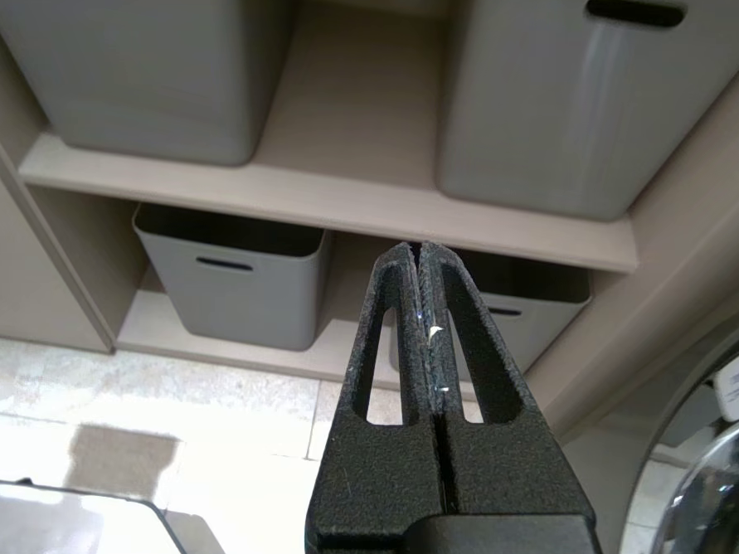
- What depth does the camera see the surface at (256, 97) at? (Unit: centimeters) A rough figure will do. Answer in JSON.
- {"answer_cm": 61}
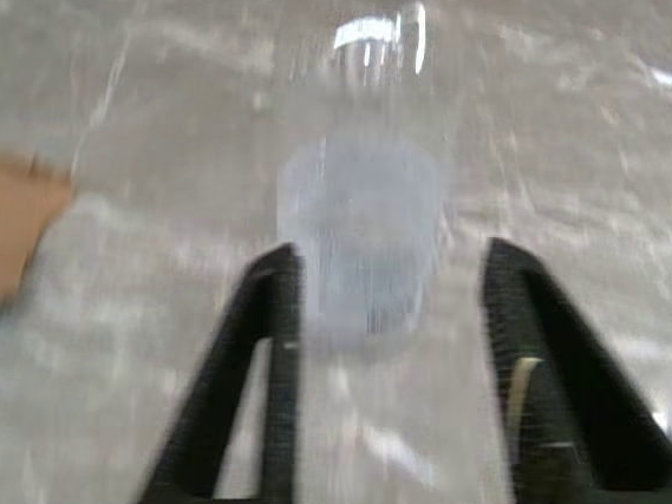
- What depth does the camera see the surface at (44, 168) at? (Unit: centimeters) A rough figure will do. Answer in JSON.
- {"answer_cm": 40}
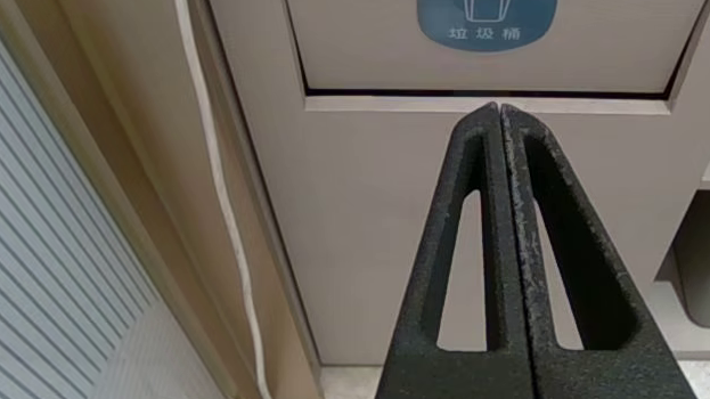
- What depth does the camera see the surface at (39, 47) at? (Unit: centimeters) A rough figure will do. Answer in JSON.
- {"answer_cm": 45}
